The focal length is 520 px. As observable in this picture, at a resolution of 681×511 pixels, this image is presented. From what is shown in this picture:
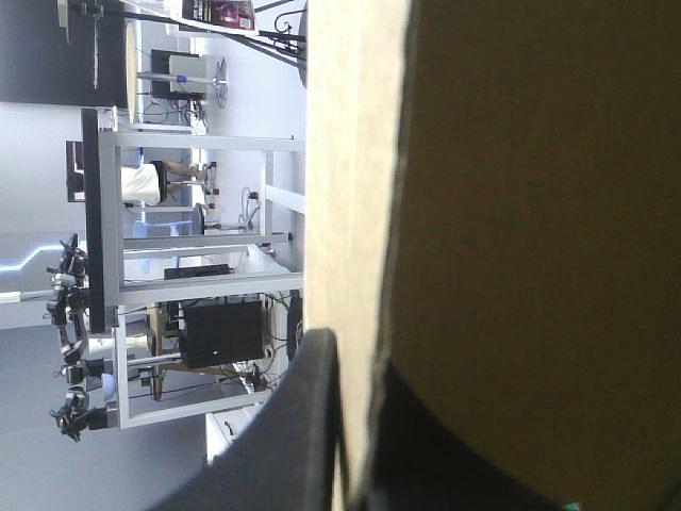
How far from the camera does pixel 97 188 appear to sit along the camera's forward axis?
641 millimetres

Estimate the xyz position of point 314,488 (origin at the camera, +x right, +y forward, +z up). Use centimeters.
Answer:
(-0.3, 6.3, -3.1)

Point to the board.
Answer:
[511,213]

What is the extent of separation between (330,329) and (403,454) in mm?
44

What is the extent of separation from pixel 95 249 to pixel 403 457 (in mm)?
642

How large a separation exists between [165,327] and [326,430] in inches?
26.97

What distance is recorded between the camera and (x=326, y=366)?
9.8 cm

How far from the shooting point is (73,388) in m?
0.648

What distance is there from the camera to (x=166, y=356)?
2.327 ft

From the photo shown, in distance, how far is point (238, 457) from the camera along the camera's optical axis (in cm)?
7.1

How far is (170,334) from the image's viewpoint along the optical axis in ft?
2.350

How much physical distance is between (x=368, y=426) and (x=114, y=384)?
668mm

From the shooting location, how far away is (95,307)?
62.5cm

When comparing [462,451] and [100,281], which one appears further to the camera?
[100,281]

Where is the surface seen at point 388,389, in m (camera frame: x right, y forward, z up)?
(0.009, 0.088, -0.027)

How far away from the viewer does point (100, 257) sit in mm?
635
